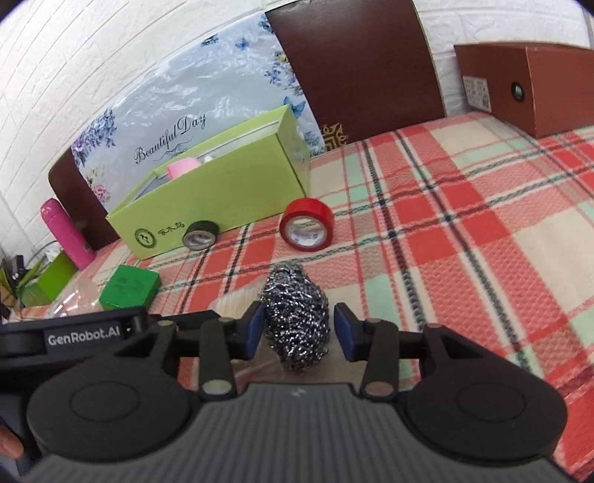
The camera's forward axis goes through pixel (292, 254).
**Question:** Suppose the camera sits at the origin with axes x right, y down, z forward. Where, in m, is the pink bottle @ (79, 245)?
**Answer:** (-0.530, 0.013, 0.518)

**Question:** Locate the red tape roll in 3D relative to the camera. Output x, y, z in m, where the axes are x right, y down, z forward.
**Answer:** (0.008, -0.015, 0.228)

